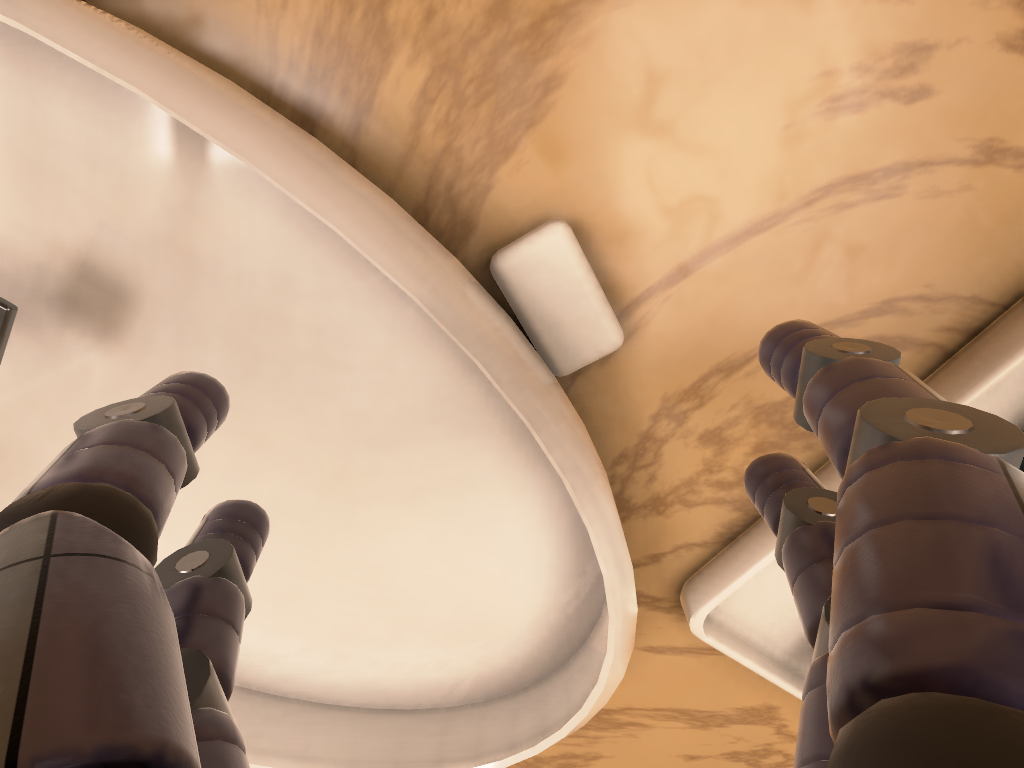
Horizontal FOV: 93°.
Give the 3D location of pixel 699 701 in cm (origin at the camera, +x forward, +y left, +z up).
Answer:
(39.5, -15.1, -25.6)

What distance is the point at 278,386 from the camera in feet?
0.895

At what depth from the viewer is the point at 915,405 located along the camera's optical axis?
0.277 feet

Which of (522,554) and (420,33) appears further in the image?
(522,554)

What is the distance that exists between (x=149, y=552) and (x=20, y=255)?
0.873 feet

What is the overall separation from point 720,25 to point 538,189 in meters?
0.103

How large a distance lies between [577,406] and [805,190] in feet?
0.524

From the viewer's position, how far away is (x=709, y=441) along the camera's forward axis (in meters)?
0.299

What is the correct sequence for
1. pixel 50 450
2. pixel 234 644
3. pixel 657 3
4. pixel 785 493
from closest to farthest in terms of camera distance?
pixel 234 644 → pixel 785 493 → pixel 657 3 → pixel 50 450

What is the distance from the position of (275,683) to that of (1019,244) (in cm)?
54.4

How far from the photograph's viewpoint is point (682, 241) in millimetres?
252

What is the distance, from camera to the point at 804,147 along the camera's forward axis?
0.234m

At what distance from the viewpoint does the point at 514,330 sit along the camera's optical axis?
9.57 inches

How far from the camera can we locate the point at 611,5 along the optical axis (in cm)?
21.4

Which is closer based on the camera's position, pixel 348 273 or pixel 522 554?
pixel 348 273

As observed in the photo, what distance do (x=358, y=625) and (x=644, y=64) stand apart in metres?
0.379

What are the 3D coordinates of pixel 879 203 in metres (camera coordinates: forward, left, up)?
(0.243, -0.182, 0.089)

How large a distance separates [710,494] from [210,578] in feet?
0.919

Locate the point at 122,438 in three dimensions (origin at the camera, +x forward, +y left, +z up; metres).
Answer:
(0.098, 0.078, -0.011)

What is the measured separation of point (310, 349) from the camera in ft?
0.864

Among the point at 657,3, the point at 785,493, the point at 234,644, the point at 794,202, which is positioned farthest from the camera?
the point at 794,202

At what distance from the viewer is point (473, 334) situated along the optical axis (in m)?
0.205

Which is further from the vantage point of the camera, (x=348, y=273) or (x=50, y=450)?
(x=50, y=450)
